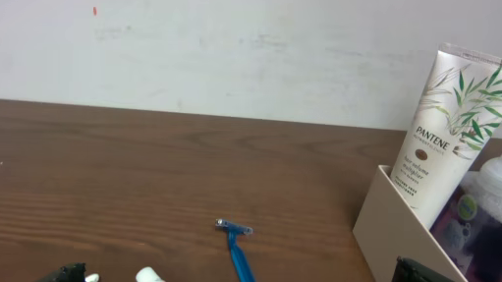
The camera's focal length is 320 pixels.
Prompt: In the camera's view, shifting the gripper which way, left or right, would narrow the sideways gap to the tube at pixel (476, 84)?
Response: Right.

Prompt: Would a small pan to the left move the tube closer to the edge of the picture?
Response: Yes.

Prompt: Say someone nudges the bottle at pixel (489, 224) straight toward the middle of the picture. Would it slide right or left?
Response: Left.

